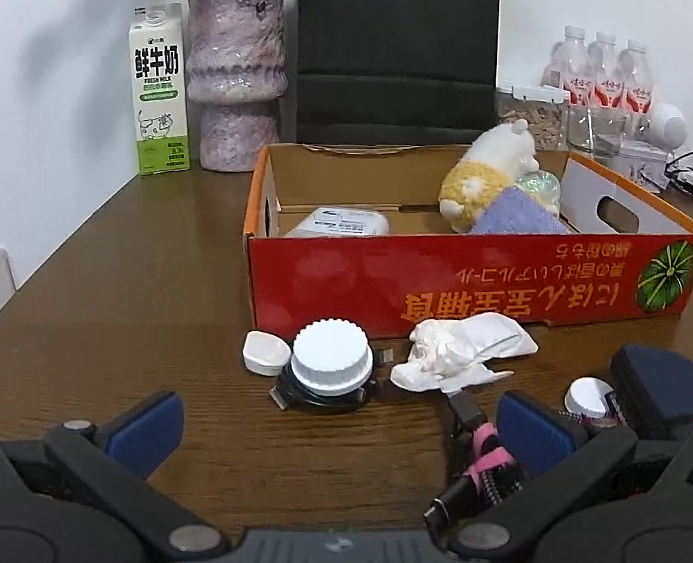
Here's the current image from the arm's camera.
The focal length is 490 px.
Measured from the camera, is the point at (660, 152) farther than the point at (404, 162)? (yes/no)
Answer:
yes
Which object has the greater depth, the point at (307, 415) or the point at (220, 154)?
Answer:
the point at (220, 154)
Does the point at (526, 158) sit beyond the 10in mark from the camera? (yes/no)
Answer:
yes
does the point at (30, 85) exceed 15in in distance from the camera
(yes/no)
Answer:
yes
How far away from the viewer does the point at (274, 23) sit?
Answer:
about 21.7in
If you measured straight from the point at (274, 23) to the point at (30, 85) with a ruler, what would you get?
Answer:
about 17.5in
